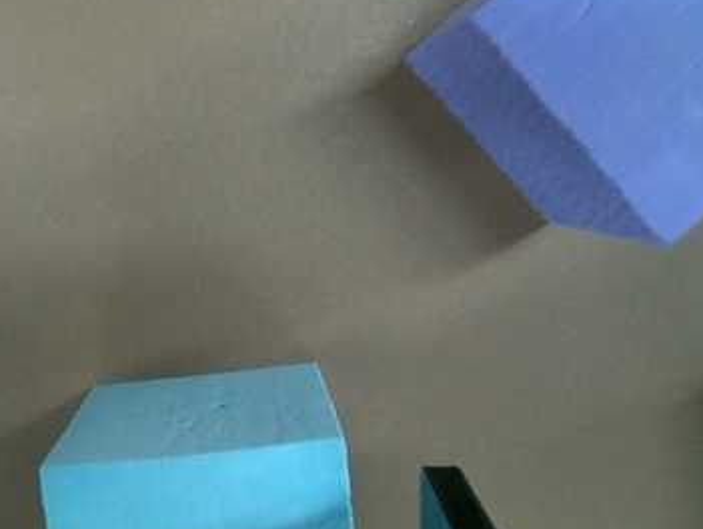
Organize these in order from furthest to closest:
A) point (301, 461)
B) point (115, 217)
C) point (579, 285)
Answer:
point (579, 285)
point (115, 217)
point (301, 461)

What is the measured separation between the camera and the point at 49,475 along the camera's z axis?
0.472ft

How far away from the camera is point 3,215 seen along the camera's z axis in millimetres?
195

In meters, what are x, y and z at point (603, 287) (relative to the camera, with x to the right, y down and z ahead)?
(0.067, 0.006, 0.221)

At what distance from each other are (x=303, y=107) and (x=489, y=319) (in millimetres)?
76

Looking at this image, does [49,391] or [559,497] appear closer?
[49,391]

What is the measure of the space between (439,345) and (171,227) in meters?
0.079

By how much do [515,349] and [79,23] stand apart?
0.479 ft

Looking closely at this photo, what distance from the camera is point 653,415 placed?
228mm

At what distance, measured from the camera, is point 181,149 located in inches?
7.85

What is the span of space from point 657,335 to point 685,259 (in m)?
0.022

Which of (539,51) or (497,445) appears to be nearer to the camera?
(539,51)

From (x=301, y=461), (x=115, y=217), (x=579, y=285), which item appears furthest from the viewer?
(x=579, y=285)

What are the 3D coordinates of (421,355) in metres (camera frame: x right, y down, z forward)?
(0.018, 0.024, 0.216)

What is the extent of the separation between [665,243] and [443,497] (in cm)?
6.5

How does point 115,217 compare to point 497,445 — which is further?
point 497,445

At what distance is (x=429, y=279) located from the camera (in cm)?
21.4

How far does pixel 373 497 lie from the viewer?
0.220 meters

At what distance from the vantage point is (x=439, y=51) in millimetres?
178

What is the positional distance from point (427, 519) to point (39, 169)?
0.419ft

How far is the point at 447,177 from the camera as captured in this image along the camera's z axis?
211 mm

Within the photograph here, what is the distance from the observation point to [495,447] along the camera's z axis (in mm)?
223

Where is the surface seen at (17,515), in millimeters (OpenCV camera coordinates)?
(-90, 68, 205)
